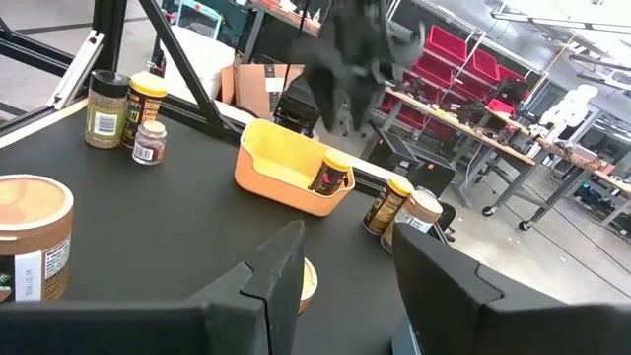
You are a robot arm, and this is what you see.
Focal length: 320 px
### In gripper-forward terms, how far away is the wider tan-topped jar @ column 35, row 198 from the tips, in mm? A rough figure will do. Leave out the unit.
113

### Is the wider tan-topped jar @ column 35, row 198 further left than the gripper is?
yes

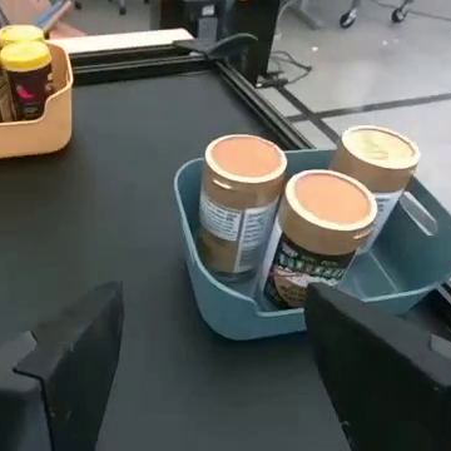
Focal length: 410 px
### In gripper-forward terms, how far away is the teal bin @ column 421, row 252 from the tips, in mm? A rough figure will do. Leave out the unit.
202

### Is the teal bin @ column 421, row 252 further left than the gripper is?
no

